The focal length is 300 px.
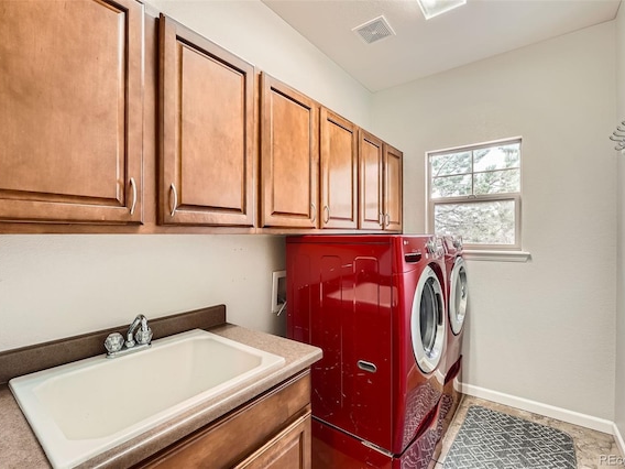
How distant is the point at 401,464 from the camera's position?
1.39 metres

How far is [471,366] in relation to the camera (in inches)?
101

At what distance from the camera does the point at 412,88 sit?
9.57 feet

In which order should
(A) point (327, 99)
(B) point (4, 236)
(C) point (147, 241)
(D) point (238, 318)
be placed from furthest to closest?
(A) point (327, 99) > (D) point (238, 318) > (C) point (147, 241) > (B) point (4, 236)

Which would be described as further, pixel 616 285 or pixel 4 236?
pixel 616 285

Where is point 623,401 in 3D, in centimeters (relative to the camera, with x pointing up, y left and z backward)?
(-105, -195, -187)

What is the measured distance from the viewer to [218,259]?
5.56 ft

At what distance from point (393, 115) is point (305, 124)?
5.68ft

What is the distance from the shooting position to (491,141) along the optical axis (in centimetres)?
251

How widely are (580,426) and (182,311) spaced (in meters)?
2.86

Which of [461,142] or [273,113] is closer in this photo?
[273,113]

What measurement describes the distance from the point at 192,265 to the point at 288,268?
0.55 meters

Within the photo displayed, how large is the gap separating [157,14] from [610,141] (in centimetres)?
280

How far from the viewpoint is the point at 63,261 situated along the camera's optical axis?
115 centimetres

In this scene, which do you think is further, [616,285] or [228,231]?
[616,285]

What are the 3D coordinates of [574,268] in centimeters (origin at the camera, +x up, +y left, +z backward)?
(-25, -192, -219)

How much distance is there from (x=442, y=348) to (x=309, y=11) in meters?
2.32

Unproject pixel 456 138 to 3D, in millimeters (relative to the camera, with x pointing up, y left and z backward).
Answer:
(856, -1276, -2674)

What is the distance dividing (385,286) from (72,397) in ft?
4.05

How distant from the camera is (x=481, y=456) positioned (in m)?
1.89

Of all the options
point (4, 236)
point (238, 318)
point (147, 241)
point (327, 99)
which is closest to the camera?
point (4, 236)

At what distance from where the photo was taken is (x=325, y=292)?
1.65 meters

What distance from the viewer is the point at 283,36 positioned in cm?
213
